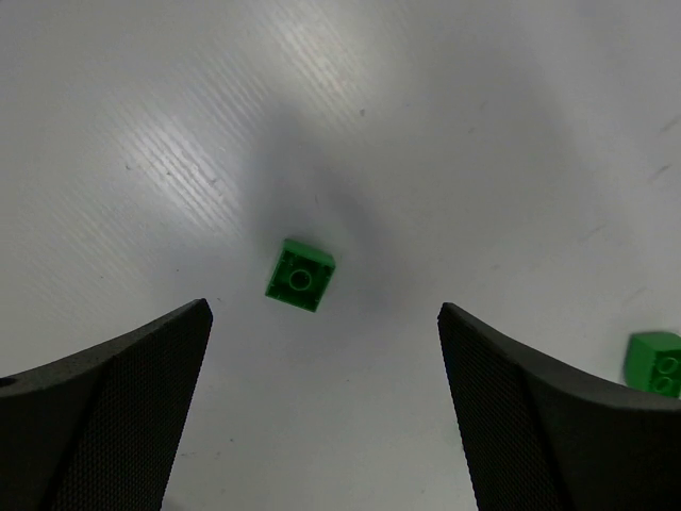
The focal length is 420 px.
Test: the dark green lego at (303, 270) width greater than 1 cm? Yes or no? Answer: Yes.
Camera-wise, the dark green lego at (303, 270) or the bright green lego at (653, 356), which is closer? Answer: Pretty sure it's the dark green lego.
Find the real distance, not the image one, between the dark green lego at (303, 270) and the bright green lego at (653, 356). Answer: About 24.7 cm, straight-line.
